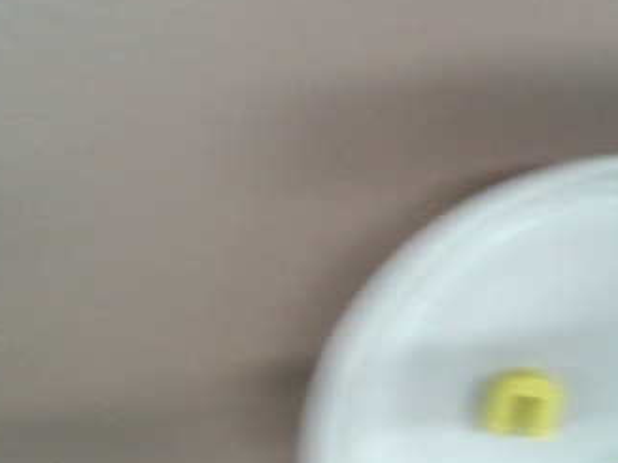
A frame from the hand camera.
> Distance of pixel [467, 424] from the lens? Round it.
Approximately 10 in
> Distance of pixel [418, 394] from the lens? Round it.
Approximately 10 in
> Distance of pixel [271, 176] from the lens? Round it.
Approximately 9 in
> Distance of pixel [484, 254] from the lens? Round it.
Approximately 9 in
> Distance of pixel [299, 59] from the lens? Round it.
Approximately 9 in
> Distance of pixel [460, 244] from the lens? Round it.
Approximately 9 in
